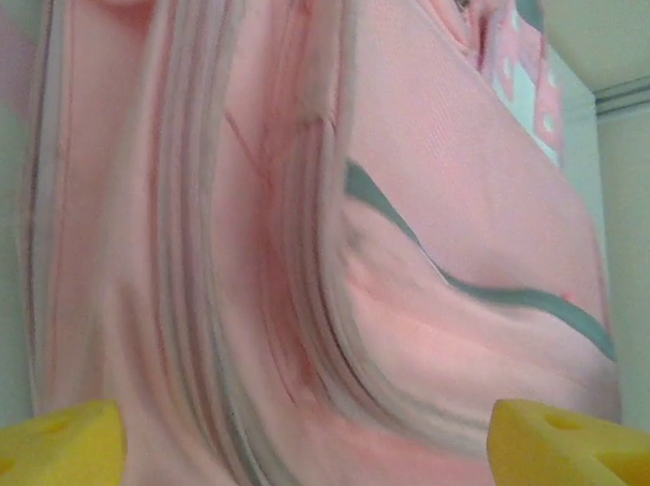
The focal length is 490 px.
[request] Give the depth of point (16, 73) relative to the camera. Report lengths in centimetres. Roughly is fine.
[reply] Roughly 17 cm from the viewpoint.
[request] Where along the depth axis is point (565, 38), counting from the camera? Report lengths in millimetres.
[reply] Roughly 615 mm from the viewpoint.
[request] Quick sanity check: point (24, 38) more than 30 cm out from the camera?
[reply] no
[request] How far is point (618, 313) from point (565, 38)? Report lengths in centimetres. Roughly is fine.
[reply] Approximately 39 cm.
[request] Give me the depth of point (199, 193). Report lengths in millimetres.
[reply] Maybe 115 mm.
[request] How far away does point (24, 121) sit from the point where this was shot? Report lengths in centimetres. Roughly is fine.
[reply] Maybe 17 cm.
